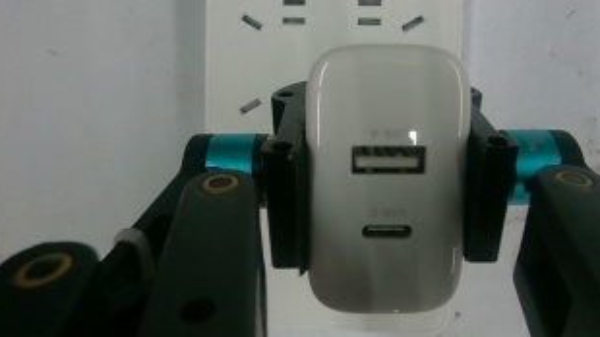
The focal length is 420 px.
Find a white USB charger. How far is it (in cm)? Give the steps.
Pixel: (388, 186)
Edges: (388, 45), (388, 312)
Apparent span = 312 - 45 = 267 px
True span: about 6.1 cm
Distance = focal length * true span / apparent span = 420 * 6.1 / 267 = 9.6 cm
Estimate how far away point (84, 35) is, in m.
0.177
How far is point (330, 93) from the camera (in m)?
0.093
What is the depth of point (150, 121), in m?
0.176
